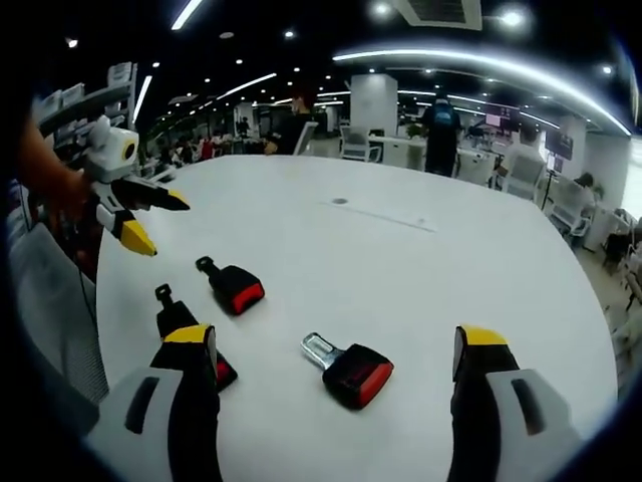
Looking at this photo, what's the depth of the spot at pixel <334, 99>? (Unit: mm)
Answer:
5164 mm
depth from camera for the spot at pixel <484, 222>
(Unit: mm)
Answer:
446 mm
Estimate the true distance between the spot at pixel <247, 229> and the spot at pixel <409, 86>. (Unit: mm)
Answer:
6107 mm
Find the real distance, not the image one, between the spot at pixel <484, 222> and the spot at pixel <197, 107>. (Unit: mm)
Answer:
7107 mm
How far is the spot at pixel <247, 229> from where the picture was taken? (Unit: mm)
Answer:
436 mm
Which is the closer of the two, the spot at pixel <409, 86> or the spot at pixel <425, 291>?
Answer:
the spot at pixel <425, 291>
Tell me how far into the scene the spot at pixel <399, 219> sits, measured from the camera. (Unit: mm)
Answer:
458 mm
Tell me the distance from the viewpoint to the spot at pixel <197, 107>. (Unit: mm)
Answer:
4586 mm
